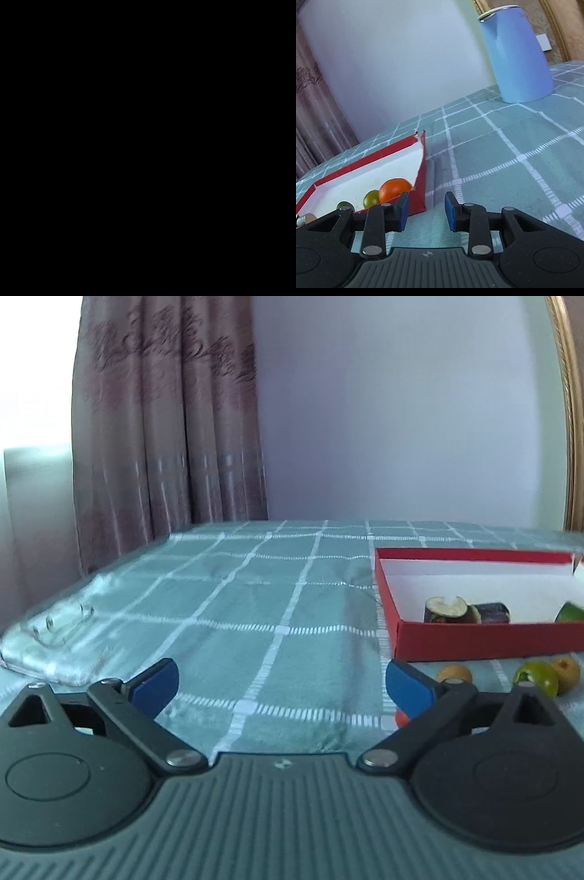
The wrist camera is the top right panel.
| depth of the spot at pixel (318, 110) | 117.0 cm |
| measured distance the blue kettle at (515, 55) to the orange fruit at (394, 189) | 36.7 cm |
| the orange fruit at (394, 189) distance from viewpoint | 21.2 cm |
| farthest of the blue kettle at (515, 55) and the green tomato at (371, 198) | the blue kettle |
